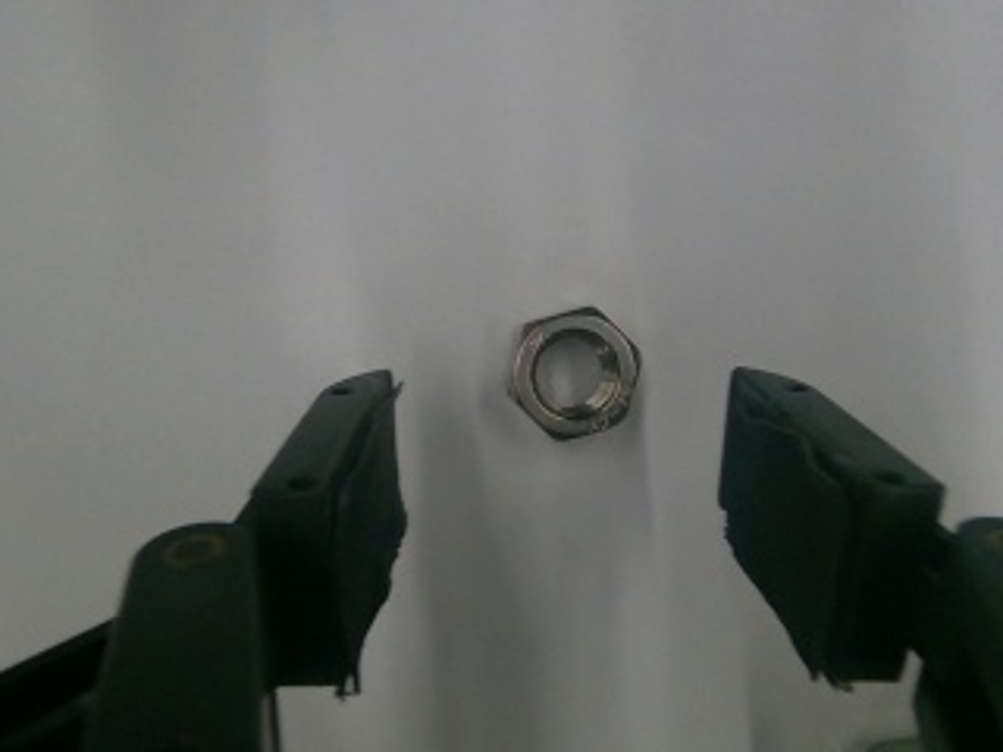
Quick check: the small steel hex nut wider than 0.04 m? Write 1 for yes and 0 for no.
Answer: 0
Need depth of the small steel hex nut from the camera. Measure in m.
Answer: 0.111 m
